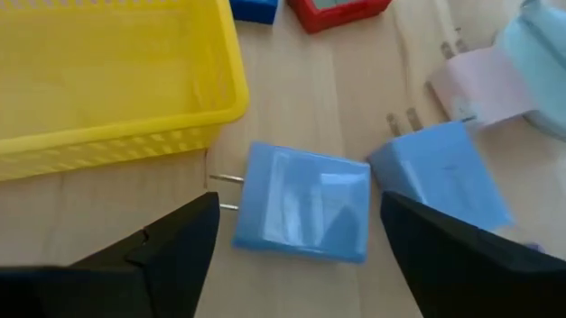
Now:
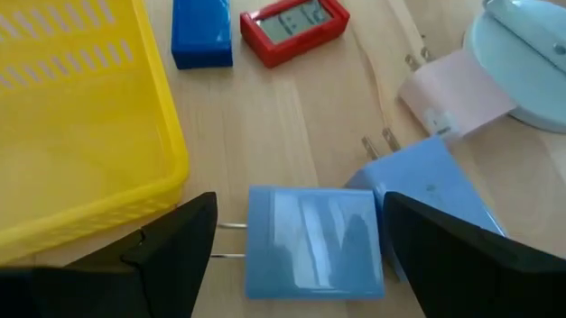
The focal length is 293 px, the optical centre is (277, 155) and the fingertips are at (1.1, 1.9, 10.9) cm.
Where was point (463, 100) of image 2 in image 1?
[492, 93]
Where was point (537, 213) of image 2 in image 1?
[537, 210]
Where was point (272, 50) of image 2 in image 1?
[316, 15]
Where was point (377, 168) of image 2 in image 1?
[400, 144]
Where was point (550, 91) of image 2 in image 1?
out of view
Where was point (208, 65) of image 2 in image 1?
[249, 18]
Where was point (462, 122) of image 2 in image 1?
[487, 114]
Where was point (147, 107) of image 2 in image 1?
[183, 51]
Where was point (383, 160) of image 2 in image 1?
[406, 138]
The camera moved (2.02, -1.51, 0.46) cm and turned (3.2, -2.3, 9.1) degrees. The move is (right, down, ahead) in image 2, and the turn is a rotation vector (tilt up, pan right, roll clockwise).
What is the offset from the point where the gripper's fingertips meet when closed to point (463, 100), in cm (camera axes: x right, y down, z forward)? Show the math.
Match in image 1: (492, 93)
Lens distortion: small
Without the rotation = (492, 93) rotated by (-3.2, 2.3, -9.1) degrees = (496, 74)
Shift in x = 496 - 463 = 33 px
Pixels from centre = 496 - 277 = 219 px
Depth = (focal length * move right - pixels from centre * move ahead) / shift = (293 * 2.02 - 219 * 0.46) / 33 = (591.86 - 100.74) / 33 = 491.12 / 33 = 14.9 cm
Right of the camera = (x - centre x) * depth / focal length = (463 - 277) * 14.9 / 293 = 9.5 cm
Down from the camera = (y - centre y) * depth / focal length = (100 - 155) * 14.9 / 293 = -2.8 cm
From the fingertips = (right, down, depth) - fingertips = (9.5, -2.8, 14.9) - (1.1, 1.9, 10.9) = (8.4, -4.7, 4.0) cm
Would the fingertips close on that exact spot? no
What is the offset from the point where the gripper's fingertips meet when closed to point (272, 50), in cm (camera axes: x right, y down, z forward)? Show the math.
Match in image 1: (316, 15)
Lens distortion: small
Without the rotation = (316, 15) rotated by (-3.2, 2.3, -9.1) degrees = (306, 29)
Shift in x = 306 - 272 = 34 px
Pixels from centre = 306 - 277 = 29 px
Depth = (focal length * move right - pixels from centre * move ahead) / shift = (293 * 2.02 - 29 * 0.46) / 34 = (591.86 - 13.34) / 34 = 578.52 / 34 = 17.0 cm
Right of the camera = (x - centre x) * depth / focal length = (272 - 277) * 17.0 / 293 = -0.3 cm
Down from the camera = (y - centre y) * depth / focal length = (50 - 155) * 17.0 / 293 = -6.1 cm
From the fingertips = (right, down, depth) - fingertips = (-0.3, -6.1, 17.0) - (1.1, 1.9, 10.9) = (-1.4, -8.0, 6.1) cm
Would the fingertips close on that exact spot? no
